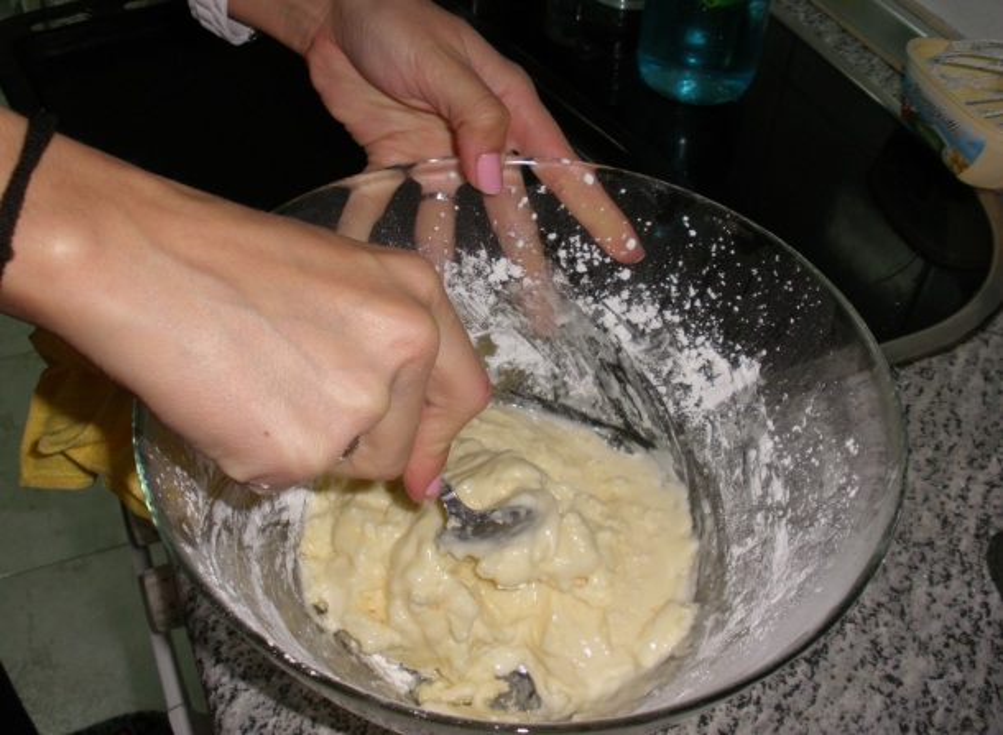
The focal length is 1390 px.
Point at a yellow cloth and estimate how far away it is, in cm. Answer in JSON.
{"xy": [79, 428], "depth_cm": 66.1}
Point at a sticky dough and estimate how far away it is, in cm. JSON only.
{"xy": [522, 586], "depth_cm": 58.1}
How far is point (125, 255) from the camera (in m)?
0.436
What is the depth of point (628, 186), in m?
0.621
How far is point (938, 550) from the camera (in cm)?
60.2
